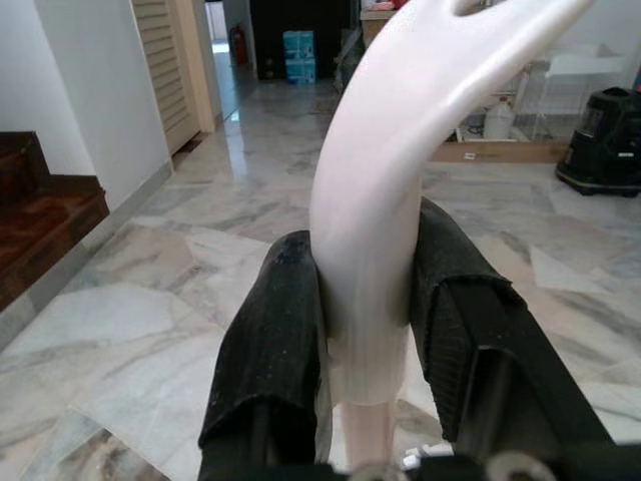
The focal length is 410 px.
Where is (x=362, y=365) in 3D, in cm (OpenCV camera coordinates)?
(0.9, 2.9, 9.1)

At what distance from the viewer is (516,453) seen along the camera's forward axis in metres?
0.070

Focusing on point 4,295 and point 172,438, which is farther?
point 4,295

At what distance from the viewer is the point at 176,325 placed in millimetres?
1152

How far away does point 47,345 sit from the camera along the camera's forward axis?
110.8cm

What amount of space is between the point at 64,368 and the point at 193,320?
0.337m

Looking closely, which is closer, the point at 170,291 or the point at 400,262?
the point at 400,262

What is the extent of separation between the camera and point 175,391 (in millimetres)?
967

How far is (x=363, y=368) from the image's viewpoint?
0.092m

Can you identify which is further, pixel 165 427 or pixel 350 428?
pixel 165 427

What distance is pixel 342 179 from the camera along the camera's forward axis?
0.214ft

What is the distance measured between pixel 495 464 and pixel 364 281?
1.59 inches

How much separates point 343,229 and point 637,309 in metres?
1.396

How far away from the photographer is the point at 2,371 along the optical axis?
103.8cm

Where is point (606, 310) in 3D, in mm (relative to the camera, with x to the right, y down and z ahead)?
(804, 209, 1128)

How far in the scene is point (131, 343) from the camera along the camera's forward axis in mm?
1101

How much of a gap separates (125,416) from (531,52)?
1075 millimetres
